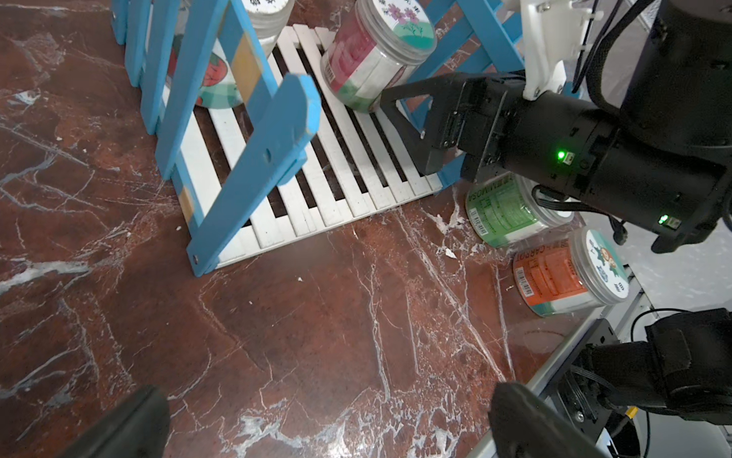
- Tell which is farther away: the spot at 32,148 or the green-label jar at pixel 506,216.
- the green-label jar at pixel 506,216
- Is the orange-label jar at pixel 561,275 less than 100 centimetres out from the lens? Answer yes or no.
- yes
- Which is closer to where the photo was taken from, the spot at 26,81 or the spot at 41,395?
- the spot at 41,395
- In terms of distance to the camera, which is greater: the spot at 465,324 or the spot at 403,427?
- the spot at 465,324
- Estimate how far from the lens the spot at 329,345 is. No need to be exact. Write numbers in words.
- twenty-seven centimetres
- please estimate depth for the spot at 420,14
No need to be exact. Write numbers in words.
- thirty-three centimetres
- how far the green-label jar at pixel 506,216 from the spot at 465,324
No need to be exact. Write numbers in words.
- thirteen centimetres
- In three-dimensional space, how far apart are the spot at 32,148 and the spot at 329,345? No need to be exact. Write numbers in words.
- twenty-four centimetres
